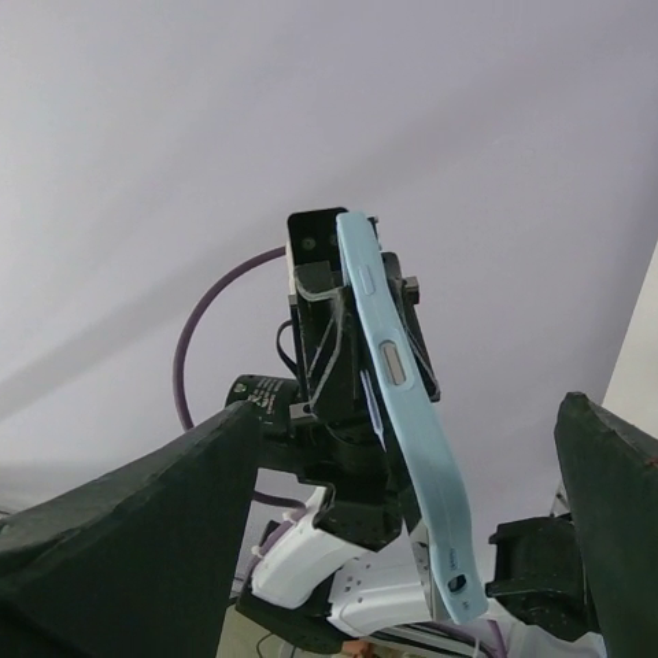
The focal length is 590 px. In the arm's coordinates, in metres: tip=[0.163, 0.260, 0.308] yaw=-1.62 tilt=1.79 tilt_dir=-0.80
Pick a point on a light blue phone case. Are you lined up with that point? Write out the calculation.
Light blue phone case: pixel (437, 480)
Going straight down, the gripper lands at: (415, 406)
Offset right in the picture ≈ -0.015 m, after correcting for the viewing angle (in raw pixels, the point is right of the landing spot)
Offset up in the picture ≈ -0.007 m
Picture right, in the arm's axes = (cos(yaw), sin(yaw)) = (cos(-1.62), sin(-1.62)) = (-0.049, -0.999)
Picture up, in the arm's axes = (-sin(yaw), cos(yaw)) = (0.999, -0.049)
Move = offset right × picture right + offset up × picture up = -0.015 × (-0.049, -0.999) + (-0.007) × (0.999, -0.049) = (-0.006, 0.015) m
New position = tip + move = (0.163, 0.260) + (-0.006, 0.015) = (0.157, 0.275) m
Distance to move = √((-0.006)² + 0.015²) = 0.016 m
Lined up (within 0.02 m)? 0.016 < 0.02, so yes
